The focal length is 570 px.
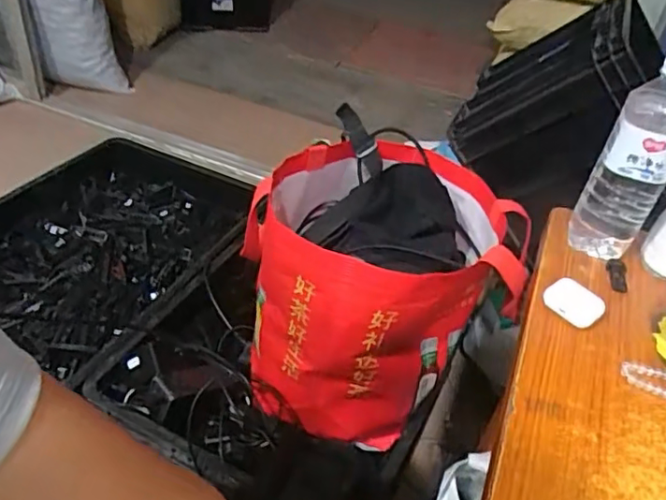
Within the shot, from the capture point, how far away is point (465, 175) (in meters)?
0.76

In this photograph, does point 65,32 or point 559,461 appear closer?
point 559,461

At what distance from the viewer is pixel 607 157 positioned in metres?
0.55

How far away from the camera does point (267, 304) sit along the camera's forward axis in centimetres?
70.8

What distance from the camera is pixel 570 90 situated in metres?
0.90

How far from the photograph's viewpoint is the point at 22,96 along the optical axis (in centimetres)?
195.6

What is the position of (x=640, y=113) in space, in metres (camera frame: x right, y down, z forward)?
(0.291, -0.129, 0.545)

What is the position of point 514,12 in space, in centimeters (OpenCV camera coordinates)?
(57.8, -75.3, 182.6)

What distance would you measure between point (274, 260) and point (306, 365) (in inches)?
5.21

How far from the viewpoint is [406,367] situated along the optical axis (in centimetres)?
69.1

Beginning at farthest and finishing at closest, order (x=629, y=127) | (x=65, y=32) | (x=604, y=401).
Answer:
(x=65, y=32)
(x=629, y=127)
(x=604, y=401)

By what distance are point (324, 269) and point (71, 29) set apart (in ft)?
5.54

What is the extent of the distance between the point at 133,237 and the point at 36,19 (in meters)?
1.19

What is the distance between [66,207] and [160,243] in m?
0.25

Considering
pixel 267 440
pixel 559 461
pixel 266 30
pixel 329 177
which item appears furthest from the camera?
pixel 266 30

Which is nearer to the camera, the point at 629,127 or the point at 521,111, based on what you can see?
the point at 629,127

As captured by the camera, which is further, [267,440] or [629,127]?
[267,440]

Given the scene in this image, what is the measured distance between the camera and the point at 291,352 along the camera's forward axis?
2.270ft

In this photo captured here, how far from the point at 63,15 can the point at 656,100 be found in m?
1.83

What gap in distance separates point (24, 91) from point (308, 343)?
1.76m

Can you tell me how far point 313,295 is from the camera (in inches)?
24.39

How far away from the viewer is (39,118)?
6.369 feet

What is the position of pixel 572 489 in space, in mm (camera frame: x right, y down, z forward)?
(167, 167, 401)
